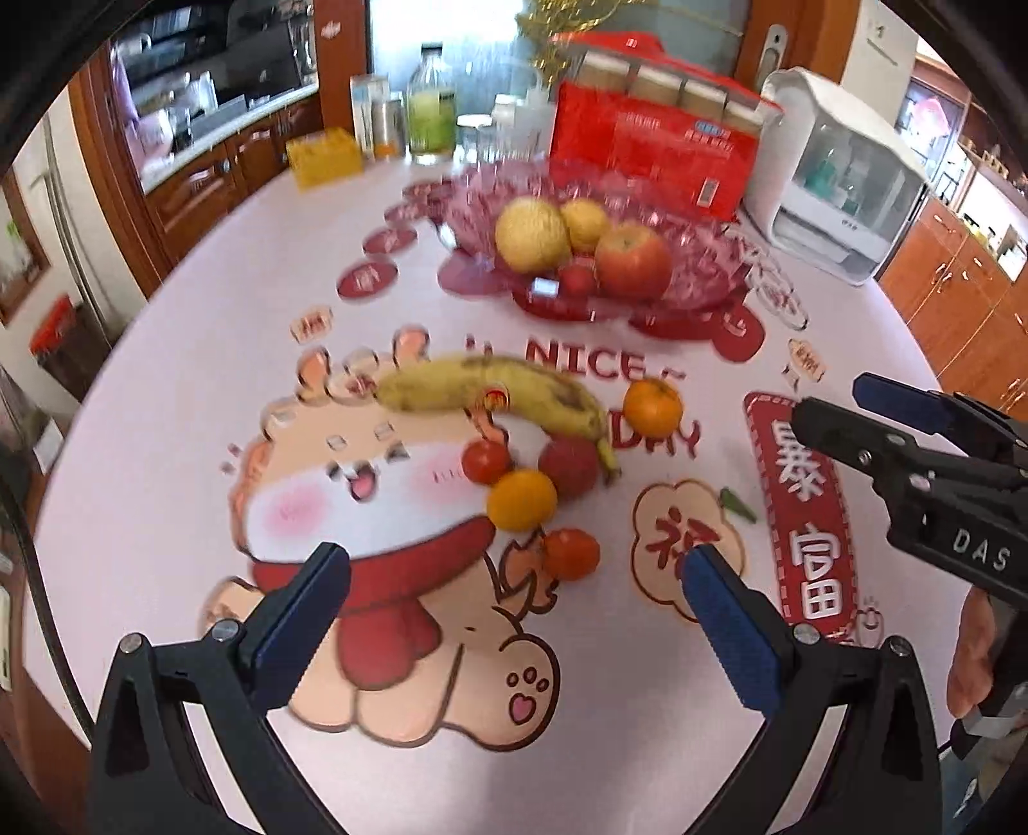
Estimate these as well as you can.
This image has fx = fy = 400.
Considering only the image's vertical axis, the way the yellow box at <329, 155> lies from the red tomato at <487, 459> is up.
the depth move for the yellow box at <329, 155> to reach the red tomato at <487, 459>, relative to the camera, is closer
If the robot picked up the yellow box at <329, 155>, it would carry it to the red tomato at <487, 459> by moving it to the right in the frame.
